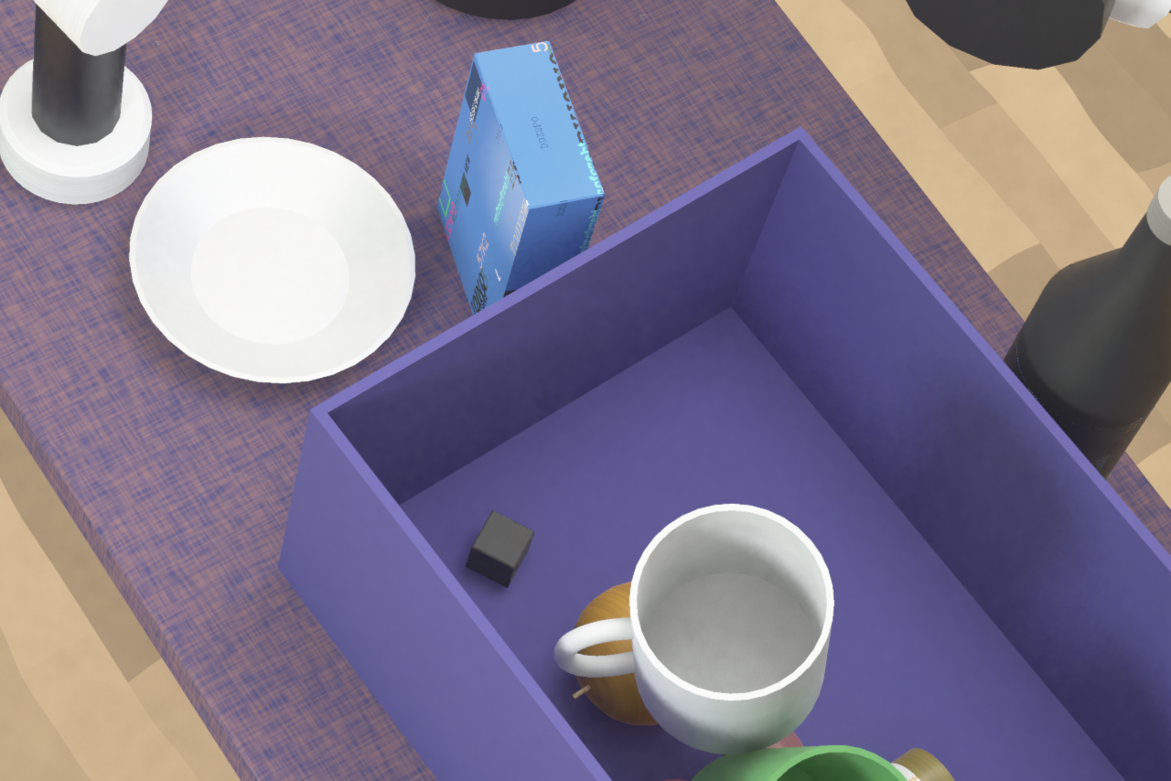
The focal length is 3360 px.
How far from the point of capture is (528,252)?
168.9 centimetres

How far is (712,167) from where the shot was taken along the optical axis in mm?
1859

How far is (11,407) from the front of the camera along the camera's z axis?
1727 mm

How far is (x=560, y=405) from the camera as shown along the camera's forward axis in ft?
5.779

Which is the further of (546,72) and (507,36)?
(507,36)

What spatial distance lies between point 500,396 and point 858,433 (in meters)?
0.203

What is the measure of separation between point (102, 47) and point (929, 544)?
0.499 metres

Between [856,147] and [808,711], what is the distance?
1.361 feet

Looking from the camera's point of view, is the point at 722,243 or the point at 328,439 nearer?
the point at 328,439

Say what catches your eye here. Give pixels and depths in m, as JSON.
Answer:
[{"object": "box", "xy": [516, 176], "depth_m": 1.658}, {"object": "mug", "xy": [721, 629], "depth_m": 1.604}]

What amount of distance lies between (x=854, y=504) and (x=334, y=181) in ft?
1.070

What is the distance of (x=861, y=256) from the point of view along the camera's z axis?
5.499 feet

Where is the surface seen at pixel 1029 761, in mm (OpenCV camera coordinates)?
(227, 189, 1713)

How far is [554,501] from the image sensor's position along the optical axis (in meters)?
1.739

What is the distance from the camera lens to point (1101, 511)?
5.281 ft

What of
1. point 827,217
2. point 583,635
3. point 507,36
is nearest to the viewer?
point 583,635

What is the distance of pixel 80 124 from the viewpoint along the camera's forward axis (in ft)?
5.702

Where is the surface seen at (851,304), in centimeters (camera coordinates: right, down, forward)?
(13.5, -4.4, 170.8)
